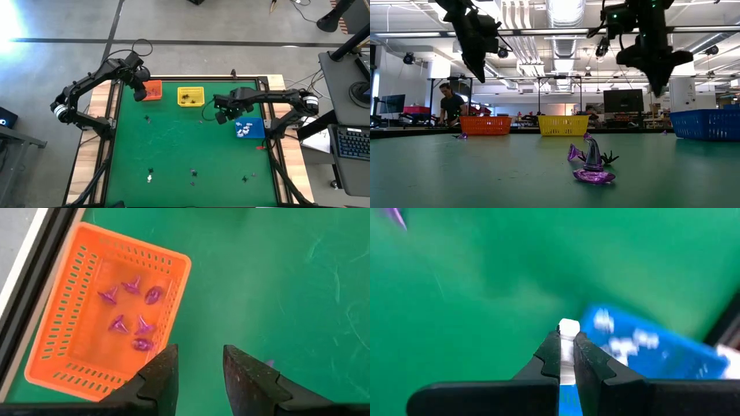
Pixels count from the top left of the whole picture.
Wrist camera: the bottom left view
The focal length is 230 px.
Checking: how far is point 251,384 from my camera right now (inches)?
around 2.9in
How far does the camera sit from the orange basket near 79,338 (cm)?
around 25.5cm
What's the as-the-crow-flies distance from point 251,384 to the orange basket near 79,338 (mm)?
around 229mm
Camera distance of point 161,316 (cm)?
around 26.1cm
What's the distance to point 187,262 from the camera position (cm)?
around 21.1cm
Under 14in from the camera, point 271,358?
yes
